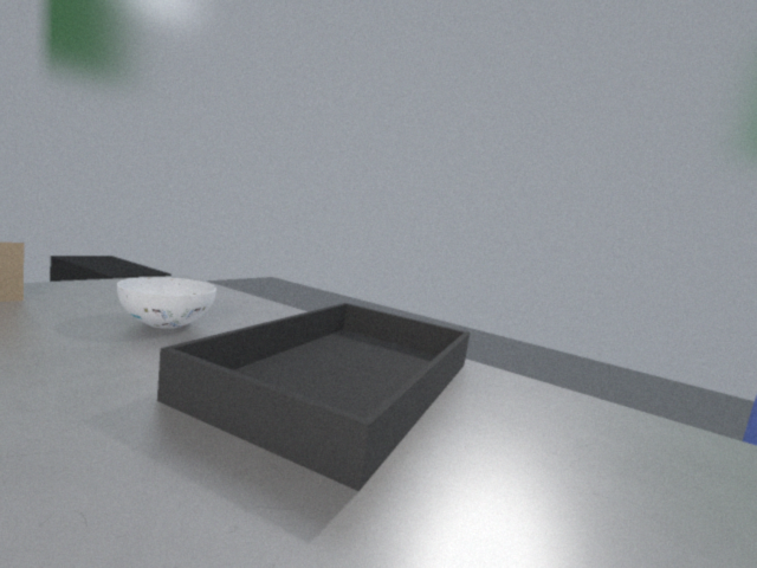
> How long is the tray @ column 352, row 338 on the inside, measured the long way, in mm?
295
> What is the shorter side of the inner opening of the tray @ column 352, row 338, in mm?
179
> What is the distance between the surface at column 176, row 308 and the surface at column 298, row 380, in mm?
198
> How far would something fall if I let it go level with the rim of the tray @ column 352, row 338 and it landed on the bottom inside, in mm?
40
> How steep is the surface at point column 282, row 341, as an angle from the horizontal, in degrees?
90
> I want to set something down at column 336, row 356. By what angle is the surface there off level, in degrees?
0
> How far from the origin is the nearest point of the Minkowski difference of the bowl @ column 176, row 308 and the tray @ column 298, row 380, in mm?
118
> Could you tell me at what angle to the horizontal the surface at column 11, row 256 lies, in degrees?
90
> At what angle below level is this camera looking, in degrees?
9
